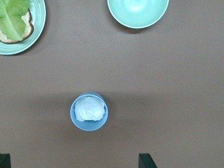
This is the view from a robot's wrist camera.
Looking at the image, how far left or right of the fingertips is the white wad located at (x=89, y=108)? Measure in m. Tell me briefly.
0.011 m to the right.
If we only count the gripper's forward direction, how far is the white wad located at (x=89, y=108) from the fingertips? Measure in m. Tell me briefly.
Close to 0.330 m.
